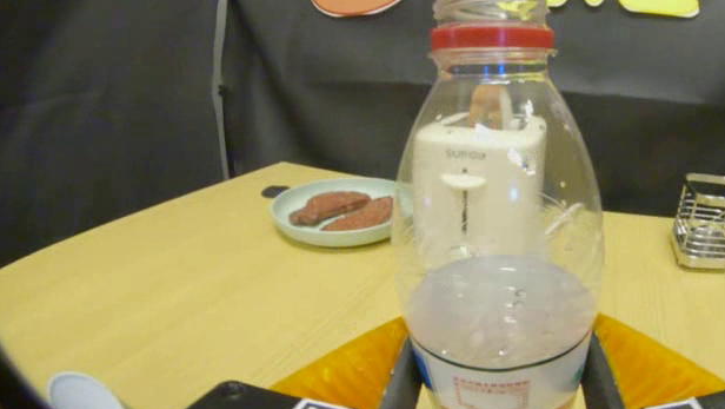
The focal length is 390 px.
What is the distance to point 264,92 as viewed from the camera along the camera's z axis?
94.9 cm

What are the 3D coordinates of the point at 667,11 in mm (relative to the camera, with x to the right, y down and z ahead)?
(447, -349, 383)

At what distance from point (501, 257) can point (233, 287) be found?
0.373 metres

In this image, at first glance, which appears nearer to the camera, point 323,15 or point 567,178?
point 567,178

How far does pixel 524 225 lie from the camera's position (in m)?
0.084

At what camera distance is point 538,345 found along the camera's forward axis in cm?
8.9

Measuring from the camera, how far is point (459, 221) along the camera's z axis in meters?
0.089

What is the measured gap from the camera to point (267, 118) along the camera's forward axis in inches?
38.01

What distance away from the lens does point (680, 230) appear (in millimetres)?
321

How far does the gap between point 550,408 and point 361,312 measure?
25.0 centimetres

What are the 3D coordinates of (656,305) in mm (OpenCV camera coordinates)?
(250, 116, 261)

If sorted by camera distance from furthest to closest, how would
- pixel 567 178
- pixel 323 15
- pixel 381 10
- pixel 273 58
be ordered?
pixel 273 58
pixel 323 15
pixel 381 10
pixel 567 178

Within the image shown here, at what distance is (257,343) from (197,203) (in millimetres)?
414

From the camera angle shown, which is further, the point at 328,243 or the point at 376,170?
the point at 376,170

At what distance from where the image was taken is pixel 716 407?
47 millimetres

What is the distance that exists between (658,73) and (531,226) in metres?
0.573

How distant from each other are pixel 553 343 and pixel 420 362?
4.4 centimetres

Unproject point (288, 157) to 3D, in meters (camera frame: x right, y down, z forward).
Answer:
(-0.188, -0.127, 0.950)

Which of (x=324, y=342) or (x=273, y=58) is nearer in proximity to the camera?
(x=324, y=342)

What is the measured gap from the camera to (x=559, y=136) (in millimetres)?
82

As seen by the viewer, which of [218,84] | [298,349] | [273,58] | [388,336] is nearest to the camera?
[388,336]

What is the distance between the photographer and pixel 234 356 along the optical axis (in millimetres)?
298

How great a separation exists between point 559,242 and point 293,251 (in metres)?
0.404
